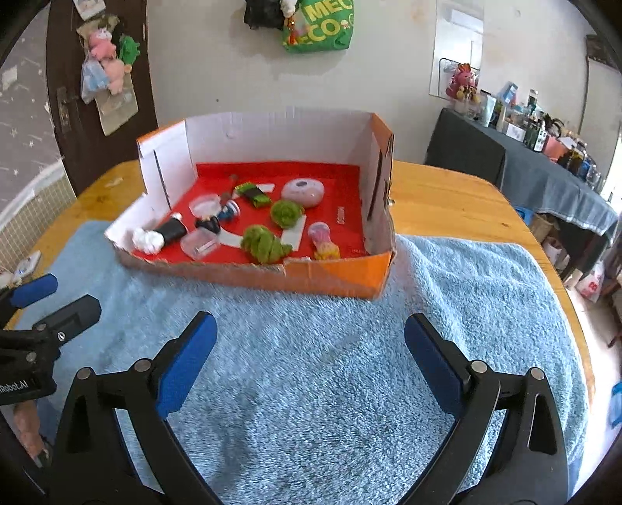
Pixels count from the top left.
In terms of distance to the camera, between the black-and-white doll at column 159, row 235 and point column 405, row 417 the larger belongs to the black-and-white doll at column 159, row 235.
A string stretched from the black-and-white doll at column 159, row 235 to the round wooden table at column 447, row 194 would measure 40 cm.
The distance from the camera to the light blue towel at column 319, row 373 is 14 cm.
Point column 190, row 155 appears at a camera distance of 30 cm.
